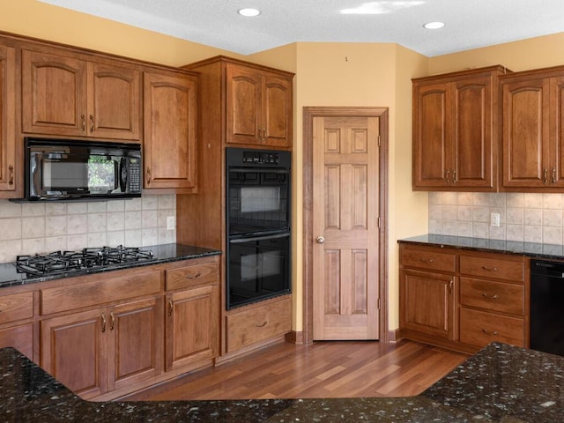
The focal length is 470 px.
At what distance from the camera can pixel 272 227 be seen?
406cm

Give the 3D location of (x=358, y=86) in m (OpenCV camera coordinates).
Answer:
(0.68, -1.11, 4.19)

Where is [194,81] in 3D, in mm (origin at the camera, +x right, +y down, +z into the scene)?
(-704, -1044, 3771)

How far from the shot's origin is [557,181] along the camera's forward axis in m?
3.66

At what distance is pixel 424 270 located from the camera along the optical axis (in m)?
4.17

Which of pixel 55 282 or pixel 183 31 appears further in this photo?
pixel 183 31

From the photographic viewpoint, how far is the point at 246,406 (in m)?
1.04

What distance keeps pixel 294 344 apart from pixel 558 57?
10.9 ft

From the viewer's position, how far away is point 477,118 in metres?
4.01

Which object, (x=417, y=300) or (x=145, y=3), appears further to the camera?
(x=417, y=300)

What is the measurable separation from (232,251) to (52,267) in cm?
134

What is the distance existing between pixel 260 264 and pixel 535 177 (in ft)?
7.68

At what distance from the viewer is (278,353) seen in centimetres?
397

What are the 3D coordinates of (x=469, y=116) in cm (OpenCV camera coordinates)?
(162, -82, 406)

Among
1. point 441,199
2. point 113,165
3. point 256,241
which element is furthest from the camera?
point 441,199

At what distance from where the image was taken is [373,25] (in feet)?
12.6

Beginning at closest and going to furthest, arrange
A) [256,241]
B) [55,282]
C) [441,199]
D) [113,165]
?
[55,282], [113,165], [256,241], [441,199]

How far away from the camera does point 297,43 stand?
420 cm

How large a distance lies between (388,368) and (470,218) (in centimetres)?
171

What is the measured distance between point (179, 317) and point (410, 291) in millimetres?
2101

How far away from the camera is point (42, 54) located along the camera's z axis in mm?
2922

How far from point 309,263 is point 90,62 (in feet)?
7.79

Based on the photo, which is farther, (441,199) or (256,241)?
(441,199)
